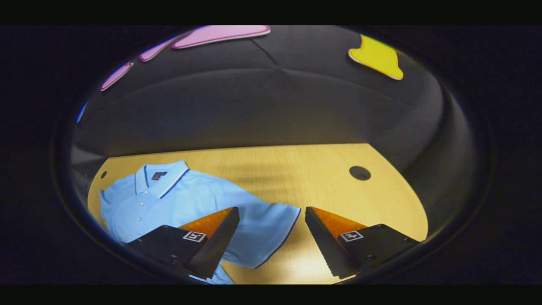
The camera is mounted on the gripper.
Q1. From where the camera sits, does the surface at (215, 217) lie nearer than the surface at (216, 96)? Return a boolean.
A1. True

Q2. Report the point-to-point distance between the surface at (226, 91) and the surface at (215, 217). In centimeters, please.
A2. 22.8 centimetres

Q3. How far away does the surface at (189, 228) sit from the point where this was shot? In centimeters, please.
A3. 7.7 centimetres

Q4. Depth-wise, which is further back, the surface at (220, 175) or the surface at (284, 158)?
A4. The surface at (284, 158)

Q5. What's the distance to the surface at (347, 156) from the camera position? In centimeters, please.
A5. 29.7 centimetres

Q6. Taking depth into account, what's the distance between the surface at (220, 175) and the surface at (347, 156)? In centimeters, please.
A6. 31.4 centimetres

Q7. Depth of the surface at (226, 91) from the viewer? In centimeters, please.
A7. 18.8 centimetres

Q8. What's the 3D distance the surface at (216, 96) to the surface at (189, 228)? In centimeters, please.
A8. 24.0 centimetres

